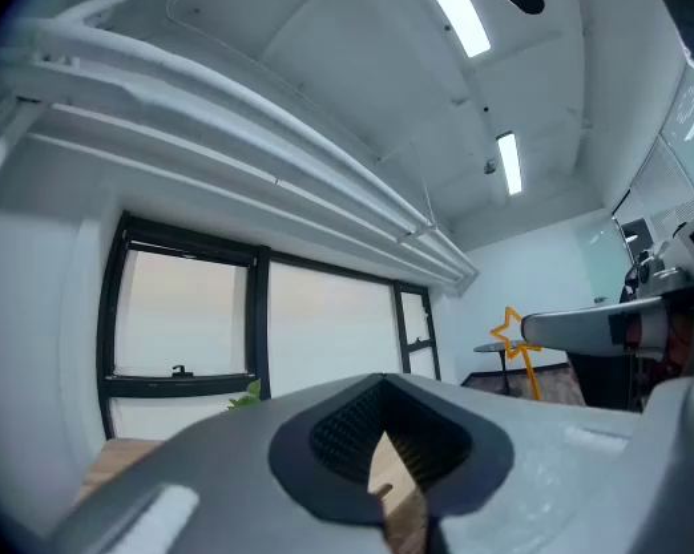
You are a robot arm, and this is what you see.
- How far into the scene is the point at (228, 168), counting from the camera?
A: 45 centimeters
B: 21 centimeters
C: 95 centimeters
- C
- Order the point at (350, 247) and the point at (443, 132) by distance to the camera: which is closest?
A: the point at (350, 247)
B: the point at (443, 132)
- A
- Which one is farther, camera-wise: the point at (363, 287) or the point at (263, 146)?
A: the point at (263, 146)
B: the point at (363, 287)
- B
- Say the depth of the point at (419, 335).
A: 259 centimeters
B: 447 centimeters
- A
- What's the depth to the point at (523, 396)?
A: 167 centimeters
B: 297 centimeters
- A
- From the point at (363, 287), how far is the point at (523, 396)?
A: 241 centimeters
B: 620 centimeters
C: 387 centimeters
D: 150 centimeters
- A
